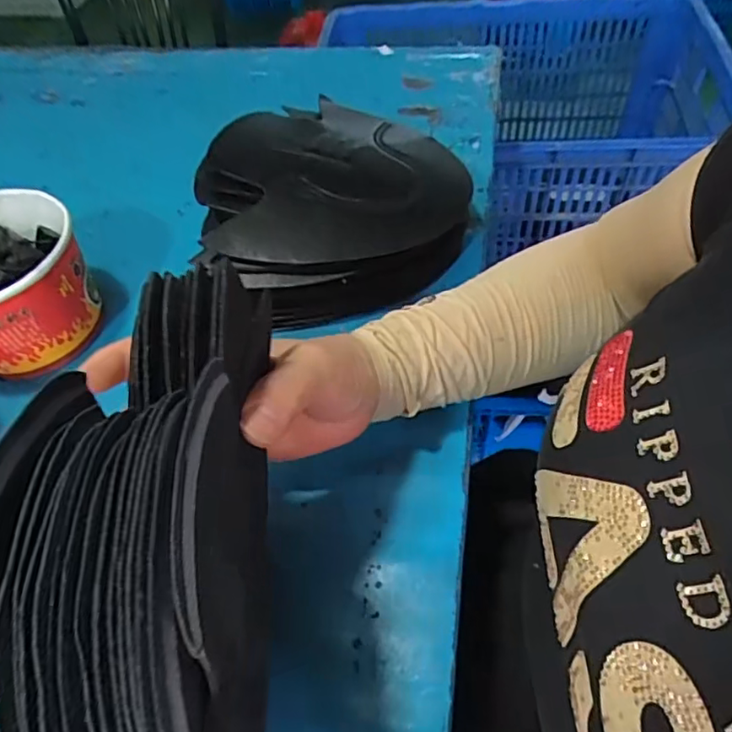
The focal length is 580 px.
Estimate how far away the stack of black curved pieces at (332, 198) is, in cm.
45.0
